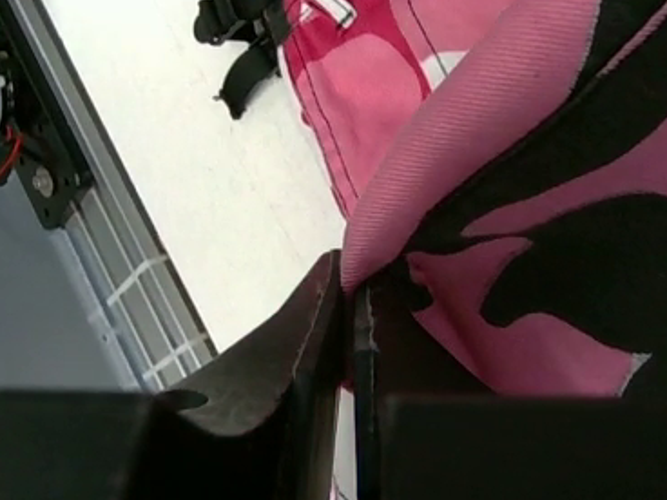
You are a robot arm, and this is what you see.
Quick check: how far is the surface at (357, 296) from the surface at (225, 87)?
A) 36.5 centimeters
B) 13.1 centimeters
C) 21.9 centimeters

C) 21.9 centimeters

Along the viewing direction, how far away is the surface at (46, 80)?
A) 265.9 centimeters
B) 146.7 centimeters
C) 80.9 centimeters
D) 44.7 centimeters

D) 44.7 centimeters

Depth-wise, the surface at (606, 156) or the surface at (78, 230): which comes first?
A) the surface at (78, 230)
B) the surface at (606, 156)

B) the surface at (606, 156)

